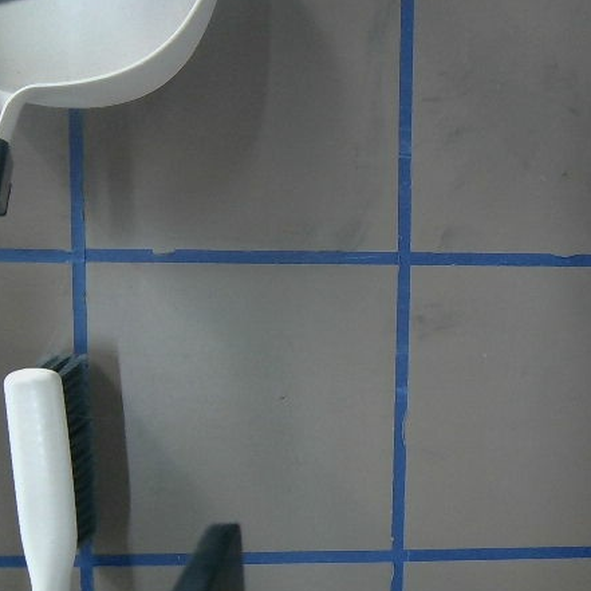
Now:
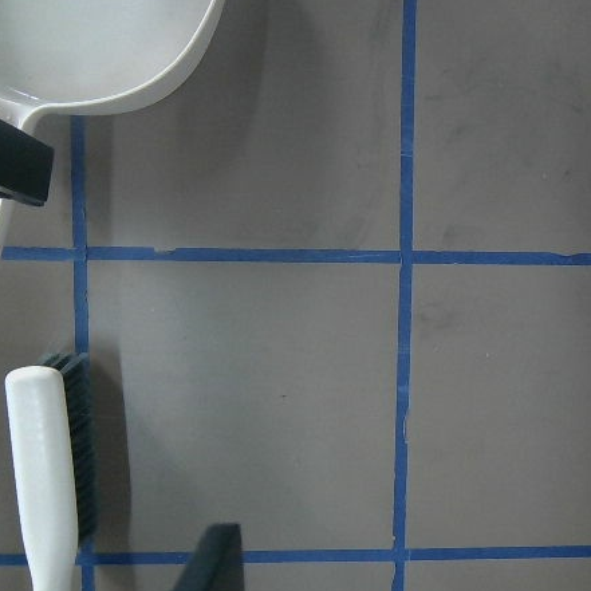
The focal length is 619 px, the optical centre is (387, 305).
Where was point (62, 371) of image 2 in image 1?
[61, 373]
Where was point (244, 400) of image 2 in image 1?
[243, 401]
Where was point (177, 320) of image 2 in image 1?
[176, 322]
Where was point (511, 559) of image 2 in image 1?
[510, 560]
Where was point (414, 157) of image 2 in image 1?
[412, 159]
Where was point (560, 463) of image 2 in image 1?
[559, 463]
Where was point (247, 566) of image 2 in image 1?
[247, 567]
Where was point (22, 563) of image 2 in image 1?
[20, 565]
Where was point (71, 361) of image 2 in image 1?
[70, 362]
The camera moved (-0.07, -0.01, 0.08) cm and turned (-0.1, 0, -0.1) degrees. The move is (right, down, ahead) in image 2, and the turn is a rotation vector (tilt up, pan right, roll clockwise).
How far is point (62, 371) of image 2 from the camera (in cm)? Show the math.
Same point in image 1: (61, 373)
Lens distortion: small
Without the rotation = (61, 373) rotated by (0.1, 0, 0.1) degrees = (61, 371)
Disparity in x = 61 − 62 = -1 px, too small to triangulate
Estimated depth ≈ 44.8 cm
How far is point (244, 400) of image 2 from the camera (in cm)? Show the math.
Same point in image 1: (243, 401)
Lens distortion: small
Without the rotation = (243, 401) rotated by (0.1, 0, 0.1) degrees = (243, 400)
Disparity in x = 243 − 244 = -1 px, too small to triangulate
Estimated depth ≈ 47.8 cm
